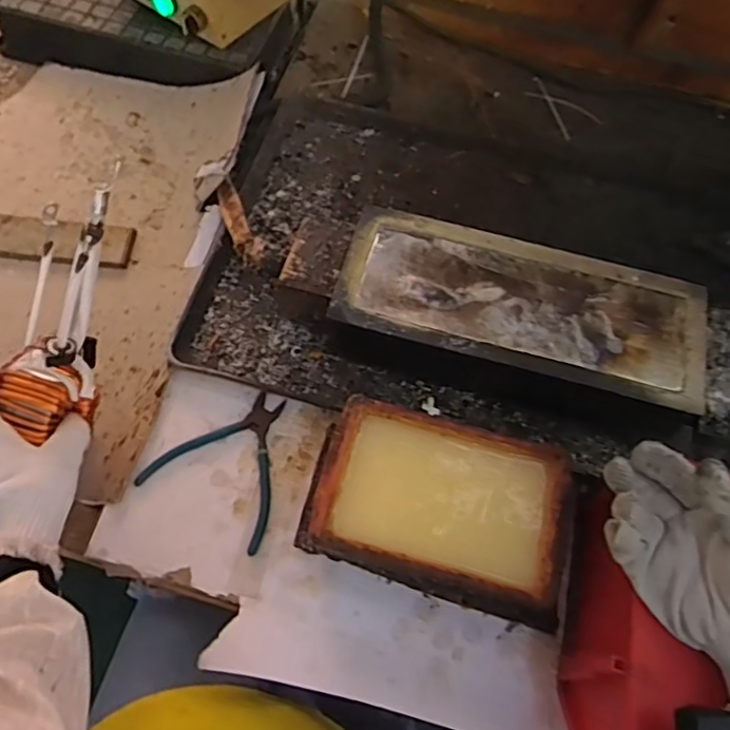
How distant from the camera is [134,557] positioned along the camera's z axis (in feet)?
1.806

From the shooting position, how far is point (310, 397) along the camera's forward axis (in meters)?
0.625

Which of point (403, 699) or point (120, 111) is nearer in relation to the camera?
point (403, 699)

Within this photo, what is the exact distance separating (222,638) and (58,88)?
2.395ft

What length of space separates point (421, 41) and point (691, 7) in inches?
13.96

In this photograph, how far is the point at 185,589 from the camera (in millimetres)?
544

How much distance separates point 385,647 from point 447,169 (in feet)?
1.798

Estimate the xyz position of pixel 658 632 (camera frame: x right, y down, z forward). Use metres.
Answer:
(0.202, 0.184, 0.433)

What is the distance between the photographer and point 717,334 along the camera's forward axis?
592 millimetres

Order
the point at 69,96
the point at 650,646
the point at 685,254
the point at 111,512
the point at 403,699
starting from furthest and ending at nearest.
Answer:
the point at 69,96, the point at 685,254, the point at 111,512, the point at 403,699, the point at 650,646

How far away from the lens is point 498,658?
536 mm

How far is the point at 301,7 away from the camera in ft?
2.989

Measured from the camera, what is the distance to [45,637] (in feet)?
1.354

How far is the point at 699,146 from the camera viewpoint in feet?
2.752

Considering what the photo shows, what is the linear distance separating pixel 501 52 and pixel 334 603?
0.778 m

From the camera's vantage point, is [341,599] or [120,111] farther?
[120,111]

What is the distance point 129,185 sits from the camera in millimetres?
767

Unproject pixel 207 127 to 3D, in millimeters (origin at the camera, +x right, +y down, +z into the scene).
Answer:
(-197, -297, 788)

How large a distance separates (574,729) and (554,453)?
0.210 metres

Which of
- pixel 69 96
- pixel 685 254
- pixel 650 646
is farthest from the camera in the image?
pixel 69 96

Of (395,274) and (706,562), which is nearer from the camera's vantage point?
(706,562)

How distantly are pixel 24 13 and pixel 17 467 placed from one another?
637 millimetres

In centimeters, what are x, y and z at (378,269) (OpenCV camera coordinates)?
(1.3, -9.2, 60.7)
